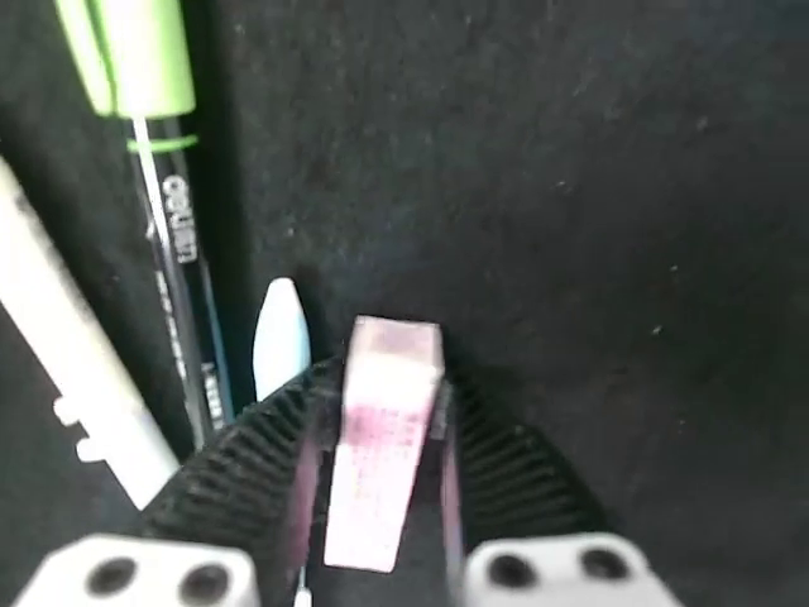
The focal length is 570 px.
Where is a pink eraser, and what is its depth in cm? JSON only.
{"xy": [373, 486], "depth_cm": 12.7}
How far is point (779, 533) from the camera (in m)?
0.139
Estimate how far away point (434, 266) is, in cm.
11.3
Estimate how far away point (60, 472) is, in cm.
15.2
